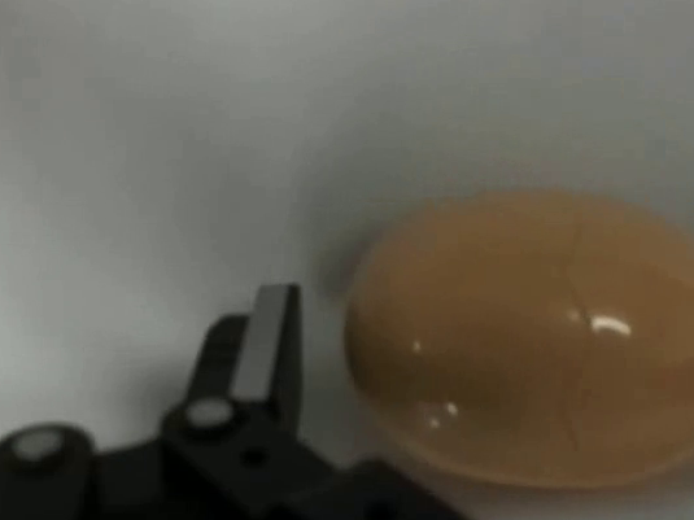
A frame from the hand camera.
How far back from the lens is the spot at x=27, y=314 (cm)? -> It's about 17.9 centimeters away.
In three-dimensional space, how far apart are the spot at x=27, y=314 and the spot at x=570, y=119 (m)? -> 0.104 meters
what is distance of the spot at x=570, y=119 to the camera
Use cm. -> 15.7 centimeters.
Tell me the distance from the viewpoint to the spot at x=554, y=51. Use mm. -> 153 millimeters or so.
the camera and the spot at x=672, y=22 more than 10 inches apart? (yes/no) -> no
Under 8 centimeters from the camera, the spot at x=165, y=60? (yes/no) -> no
